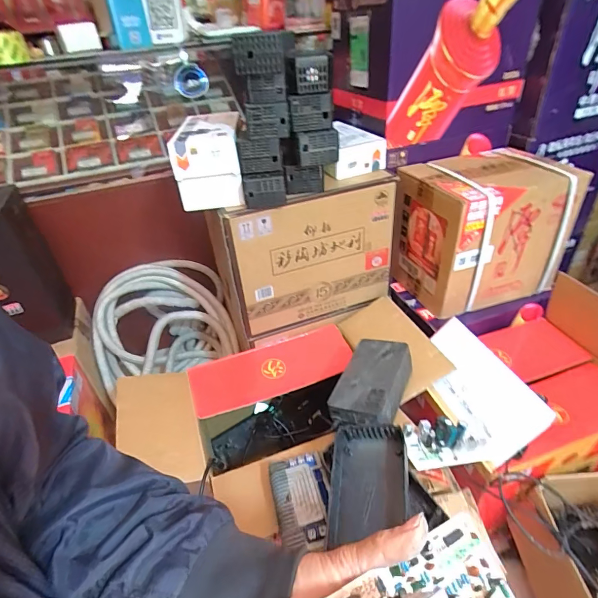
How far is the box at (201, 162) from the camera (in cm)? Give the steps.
Opposite edges: (207, 114), (207, 210)
Actual span ≈ 19.3 cm
Span in pixels = 210 - 114 = 96 px
Focal length ≈ 390 px
Distance = focal length · actual span / span in pixels = 390 · 19.3 / 96 = 78.4 cm
